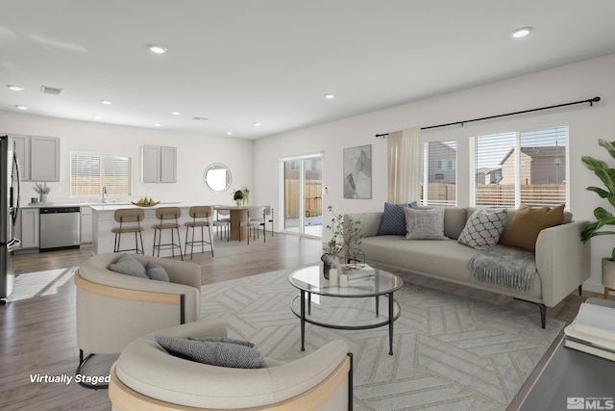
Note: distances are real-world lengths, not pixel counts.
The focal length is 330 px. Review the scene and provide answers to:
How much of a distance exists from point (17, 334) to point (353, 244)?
11.9ft

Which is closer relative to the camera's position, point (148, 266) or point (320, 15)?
point (148, 266)

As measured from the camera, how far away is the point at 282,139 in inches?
346

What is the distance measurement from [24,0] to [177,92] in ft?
8.33

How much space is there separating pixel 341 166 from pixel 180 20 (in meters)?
4.55

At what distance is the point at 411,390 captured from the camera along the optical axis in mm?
1974

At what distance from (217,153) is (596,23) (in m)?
8.07

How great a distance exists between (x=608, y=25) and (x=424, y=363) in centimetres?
354

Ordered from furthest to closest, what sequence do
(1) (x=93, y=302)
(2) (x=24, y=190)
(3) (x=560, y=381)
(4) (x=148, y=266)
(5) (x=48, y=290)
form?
(2) (x=24, y=190) → (5) (x=48, y=290) → (4) (x=148, y=266) → (1) (x=93, y=302) → (3) (x=560, y=381)

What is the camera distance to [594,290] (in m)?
3.82

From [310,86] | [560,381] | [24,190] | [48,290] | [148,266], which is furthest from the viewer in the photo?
[24,190]

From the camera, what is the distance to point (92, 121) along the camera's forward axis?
23.7ft

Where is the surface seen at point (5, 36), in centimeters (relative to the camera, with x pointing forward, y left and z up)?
(330, 303, 170)

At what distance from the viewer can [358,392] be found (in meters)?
1.96

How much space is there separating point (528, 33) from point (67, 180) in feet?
27.4

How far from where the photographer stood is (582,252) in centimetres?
346

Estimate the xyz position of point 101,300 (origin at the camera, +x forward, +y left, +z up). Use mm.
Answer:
(1853, 1162, -536)

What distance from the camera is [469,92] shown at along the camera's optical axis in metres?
4.89

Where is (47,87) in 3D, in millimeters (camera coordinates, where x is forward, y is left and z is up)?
(4871, 3853, 1752)

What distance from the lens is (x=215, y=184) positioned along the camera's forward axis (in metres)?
9.28

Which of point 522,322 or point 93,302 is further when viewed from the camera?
point 522,322

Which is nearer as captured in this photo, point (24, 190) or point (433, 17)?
point (433, 17)

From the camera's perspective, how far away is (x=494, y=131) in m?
4.64
